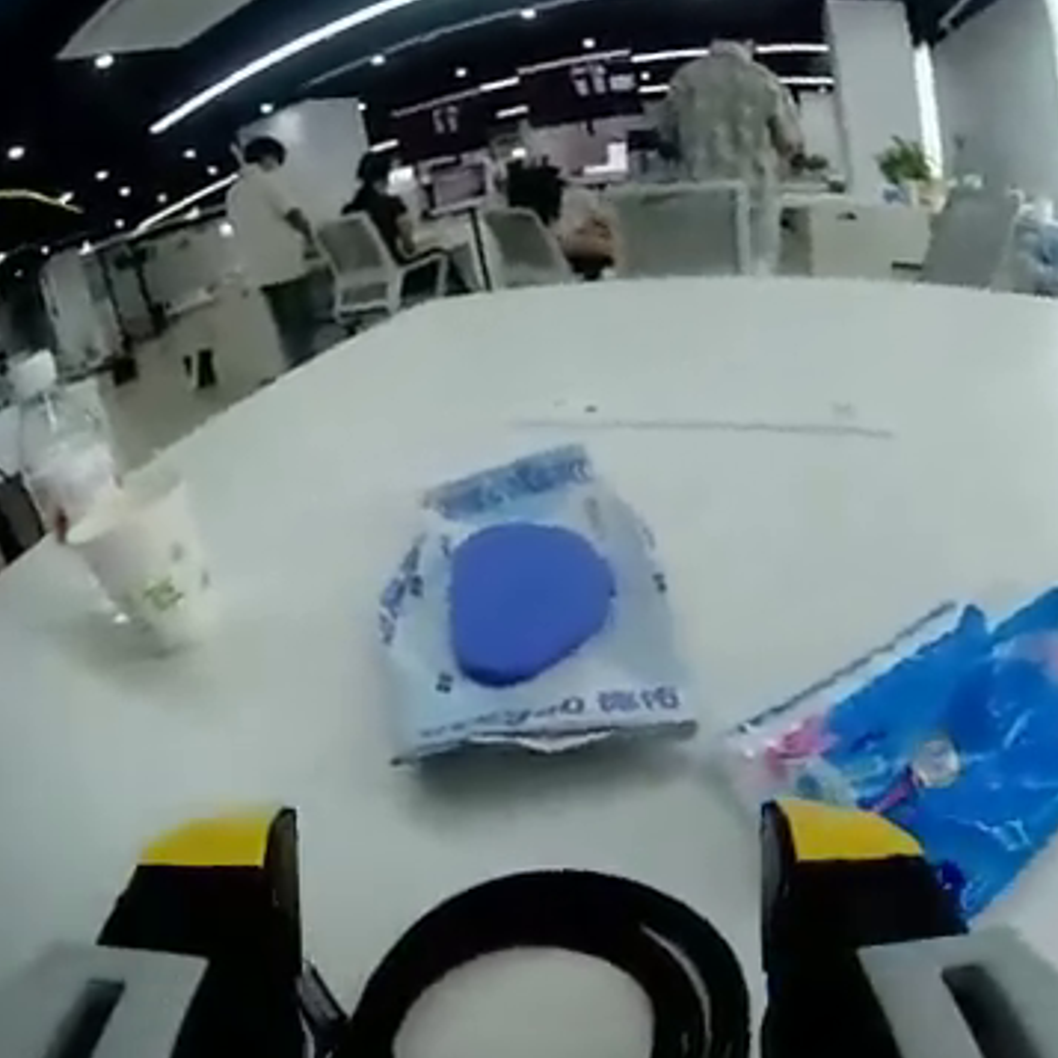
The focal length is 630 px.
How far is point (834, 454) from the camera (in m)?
0.36
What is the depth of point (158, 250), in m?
4.37
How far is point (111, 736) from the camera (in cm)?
25.7
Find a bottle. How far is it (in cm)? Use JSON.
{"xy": [72, 469], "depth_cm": 29.4}
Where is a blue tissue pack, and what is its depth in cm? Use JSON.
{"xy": [526, 617], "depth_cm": 26.6}
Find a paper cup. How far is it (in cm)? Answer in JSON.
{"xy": [137, 540], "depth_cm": 27.2}
